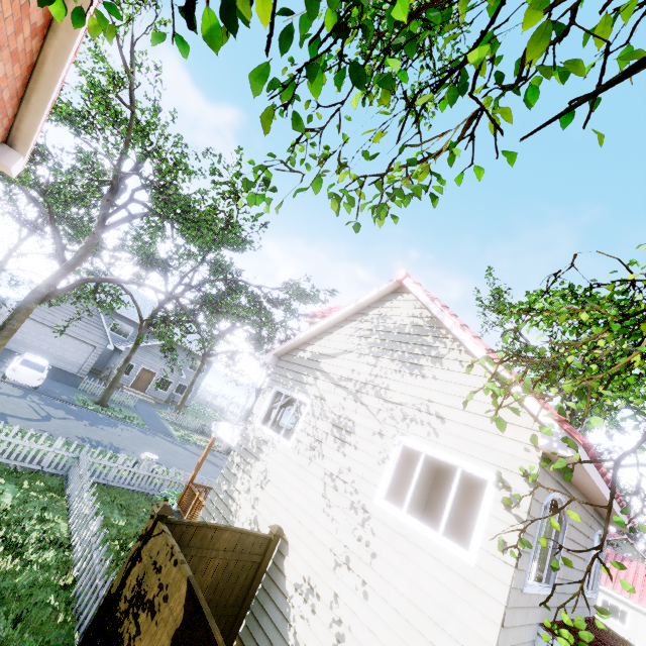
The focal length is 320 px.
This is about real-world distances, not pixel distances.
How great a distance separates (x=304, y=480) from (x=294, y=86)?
7.94 metres

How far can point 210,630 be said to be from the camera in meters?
3.75

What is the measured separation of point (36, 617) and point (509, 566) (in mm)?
7822

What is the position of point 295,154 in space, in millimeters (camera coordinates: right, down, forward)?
(-502, -3037, 5836)

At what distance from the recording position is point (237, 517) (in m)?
8.70

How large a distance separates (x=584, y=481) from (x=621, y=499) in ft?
8.57

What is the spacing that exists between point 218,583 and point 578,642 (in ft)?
19.6

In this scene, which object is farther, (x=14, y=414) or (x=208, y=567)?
(x=14, y=414)

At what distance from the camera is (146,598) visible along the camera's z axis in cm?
478

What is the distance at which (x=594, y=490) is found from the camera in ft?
19.9

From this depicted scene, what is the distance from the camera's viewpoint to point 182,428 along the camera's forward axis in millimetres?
27203

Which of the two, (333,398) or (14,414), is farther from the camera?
(14,414)

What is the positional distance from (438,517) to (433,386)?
396 cm

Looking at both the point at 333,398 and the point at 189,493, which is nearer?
the point at 333,398

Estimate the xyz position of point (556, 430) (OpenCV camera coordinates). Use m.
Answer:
(3.54, 1.63, 4.89)

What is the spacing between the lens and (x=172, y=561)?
15.9 ft

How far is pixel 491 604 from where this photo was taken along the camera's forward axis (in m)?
4.59

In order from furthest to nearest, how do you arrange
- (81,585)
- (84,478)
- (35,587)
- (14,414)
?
(14,414) → (84,478) → (81,585) → (35,587)

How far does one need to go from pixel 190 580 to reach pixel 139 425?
21198 mm

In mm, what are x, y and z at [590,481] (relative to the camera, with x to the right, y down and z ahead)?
(4599, 2728, 5543)

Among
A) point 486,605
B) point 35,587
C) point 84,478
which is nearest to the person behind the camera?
point 486,605

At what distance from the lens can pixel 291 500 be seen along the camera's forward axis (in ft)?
25.7

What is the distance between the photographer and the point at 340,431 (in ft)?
26.0
